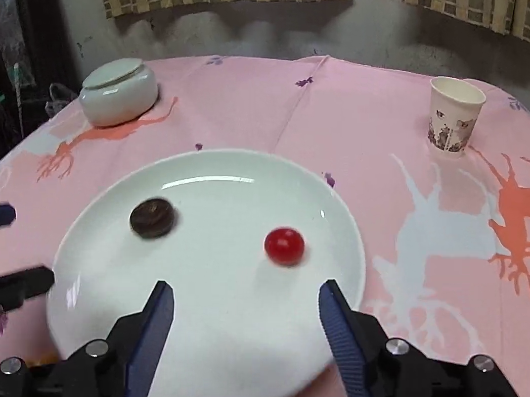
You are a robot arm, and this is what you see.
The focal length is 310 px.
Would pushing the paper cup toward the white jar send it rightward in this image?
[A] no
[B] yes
A
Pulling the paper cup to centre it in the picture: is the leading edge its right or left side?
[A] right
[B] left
B
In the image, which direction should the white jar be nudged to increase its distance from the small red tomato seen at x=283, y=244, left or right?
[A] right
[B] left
B
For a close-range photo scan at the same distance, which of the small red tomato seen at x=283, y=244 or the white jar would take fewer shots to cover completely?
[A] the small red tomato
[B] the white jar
A
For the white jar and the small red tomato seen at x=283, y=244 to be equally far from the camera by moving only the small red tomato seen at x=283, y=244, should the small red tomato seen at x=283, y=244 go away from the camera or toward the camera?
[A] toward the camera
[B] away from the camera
B
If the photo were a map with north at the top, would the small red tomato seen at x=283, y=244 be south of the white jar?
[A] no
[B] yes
B
